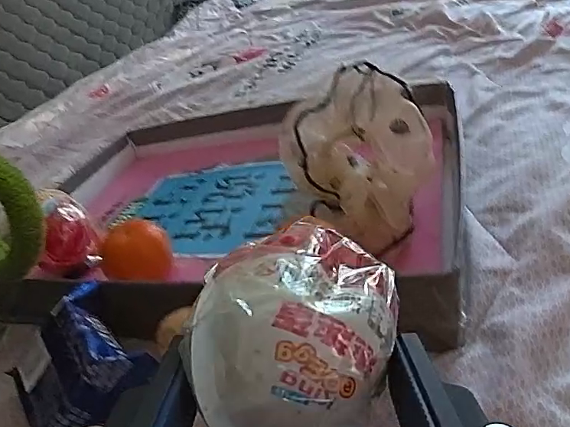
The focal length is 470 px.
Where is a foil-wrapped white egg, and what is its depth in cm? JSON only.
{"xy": [295, 347], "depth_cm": 9.2}
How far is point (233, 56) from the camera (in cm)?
66.5
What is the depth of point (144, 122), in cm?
51.0
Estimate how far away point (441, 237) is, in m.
0.217
